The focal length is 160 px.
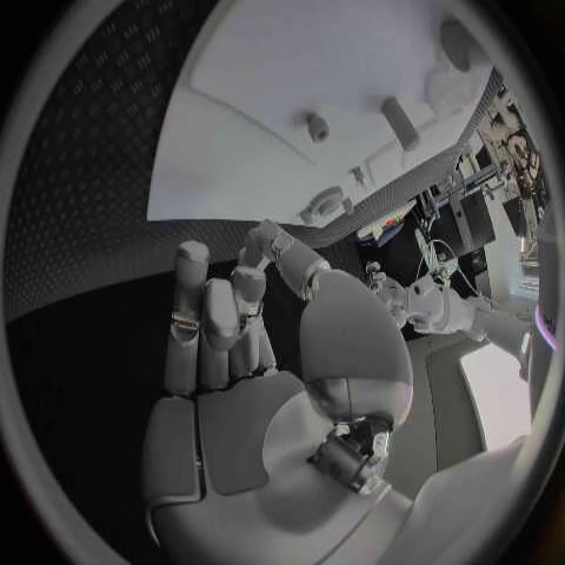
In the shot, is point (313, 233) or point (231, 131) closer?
point (231, 131)

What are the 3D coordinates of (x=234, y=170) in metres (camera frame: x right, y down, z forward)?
(-0.037, -0.077, 0.119)

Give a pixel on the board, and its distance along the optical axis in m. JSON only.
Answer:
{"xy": [258, 107], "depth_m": 0.065}

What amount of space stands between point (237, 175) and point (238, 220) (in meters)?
0.08

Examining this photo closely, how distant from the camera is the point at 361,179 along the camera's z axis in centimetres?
18.6

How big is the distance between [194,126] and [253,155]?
5.4 centimetres

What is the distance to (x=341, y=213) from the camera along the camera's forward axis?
0.37 metres

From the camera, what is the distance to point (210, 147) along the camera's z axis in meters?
0.09

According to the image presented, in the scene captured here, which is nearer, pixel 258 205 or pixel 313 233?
pixel 258 205

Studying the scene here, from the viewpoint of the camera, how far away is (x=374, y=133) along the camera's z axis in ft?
0.40

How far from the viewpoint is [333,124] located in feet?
0.30

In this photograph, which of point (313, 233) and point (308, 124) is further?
point (313, 233)

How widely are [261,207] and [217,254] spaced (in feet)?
0.44

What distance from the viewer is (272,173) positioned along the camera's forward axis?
14.4cm

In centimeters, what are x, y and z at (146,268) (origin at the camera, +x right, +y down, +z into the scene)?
(-20.2, -1.6, 19.2)

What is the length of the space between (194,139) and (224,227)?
0.443ft

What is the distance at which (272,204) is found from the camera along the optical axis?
0.20 m

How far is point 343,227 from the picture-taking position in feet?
1.78
